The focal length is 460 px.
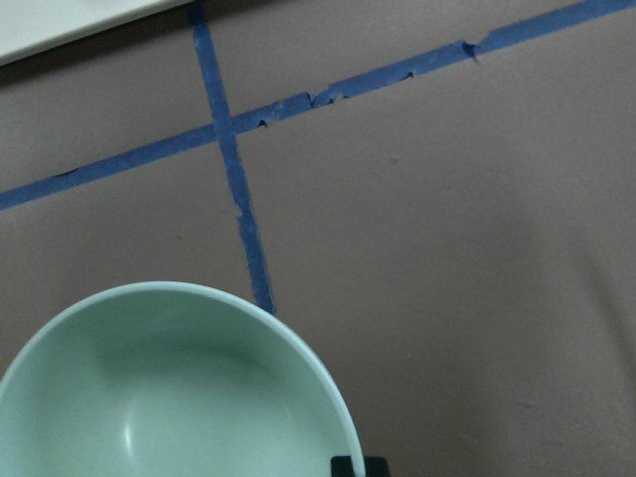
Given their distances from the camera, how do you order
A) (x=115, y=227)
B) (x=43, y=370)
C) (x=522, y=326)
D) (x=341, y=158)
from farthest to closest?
(x=115, y=227) > (x=341, y=158) > (x=522, y=326) > (x=43, y=370)

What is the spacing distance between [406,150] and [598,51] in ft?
0.310

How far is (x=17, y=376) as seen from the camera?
174 millimetres

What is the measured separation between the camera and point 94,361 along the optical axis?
0.615 feet

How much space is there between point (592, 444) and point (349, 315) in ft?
0.382

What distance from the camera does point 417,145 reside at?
21.7 centimetres

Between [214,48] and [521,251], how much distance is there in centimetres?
18.3

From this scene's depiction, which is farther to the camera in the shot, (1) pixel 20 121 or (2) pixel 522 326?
(1) pixel 20 121

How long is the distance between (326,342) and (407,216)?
71 millimetres

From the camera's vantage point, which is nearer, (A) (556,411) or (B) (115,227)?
(A) (556,411)

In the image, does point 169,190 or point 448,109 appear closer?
point 448,109

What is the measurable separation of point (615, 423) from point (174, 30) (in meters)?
0.282

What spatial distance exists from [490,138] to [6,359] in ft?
0.915

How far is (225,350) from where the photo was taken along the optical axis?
197 millimetres

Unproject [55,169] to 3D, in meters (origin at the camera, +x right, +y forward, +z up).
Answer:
(-0.147, 0.255, 0.038)

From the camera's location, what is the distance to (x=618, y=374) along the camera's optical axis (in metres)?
0.194

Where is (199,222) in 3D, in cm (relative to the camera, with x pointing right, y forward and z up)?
(-6.2, 23.6, 0.8)

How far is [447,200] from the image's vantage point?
0.213 meters

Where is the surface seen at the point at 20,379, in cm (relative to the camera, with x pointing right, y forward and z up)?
(-11.4, 17.5, -5.4)

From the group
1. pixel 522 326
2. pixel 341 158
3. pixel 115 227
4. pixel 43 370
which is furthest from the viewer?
pixel 115 227

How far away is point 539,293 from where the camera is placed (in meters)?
0.202

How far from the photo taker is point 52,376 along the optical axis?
7.15 inches

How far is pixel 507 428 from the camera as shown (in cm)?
20.1
